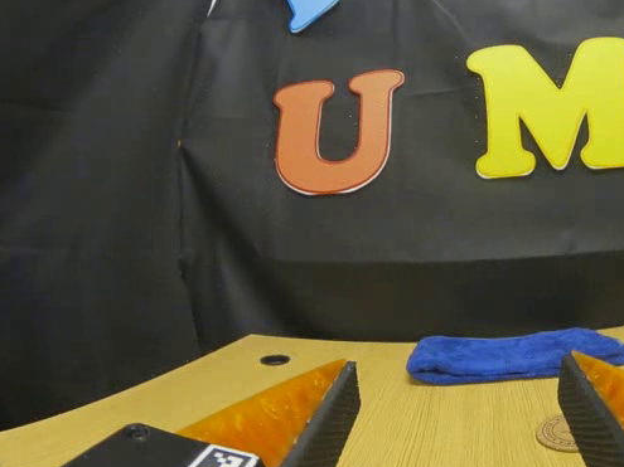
How far off is the round coaster near x=557, y=433 from whoever took this picture?
(A) 117 centimetres (B) 230 centimetres (C) 30 centimetres (D) 59 centimetres
-> (C) 30 centimetres
Quick sanity check: the spot at pixel x=572, y=207 more than 30 centimetres out from the camera?
(A) Yes (B) No
-> (A) Yes
Please estimate how far the round coaster near x=557, y=433 lies from the blue towel near x=517, y=355.
(A) 12 centimetres (B) 21 centimetres (C) 4 centimetres (D) 6 centimetres
-> (B) 21 centimetres
If you measured straight from the spot at pixel x=386, y=67 to the spot at pixel x=318, y=400 with a ruler, what would you get?
(A) 31 centimetres (B) 80 centimetres (C) 49 centimetres (D) 128 centimetres
-> (B) 80 centimetres
Farther one, the blue towel near x=517, y=355 or the spot at pixel x=386, y=67?
(A) the spot at pixel x=386, y=67 (B) the blue towel near x=517, y=355
-> (A) the spot at pixel x=386, y=67
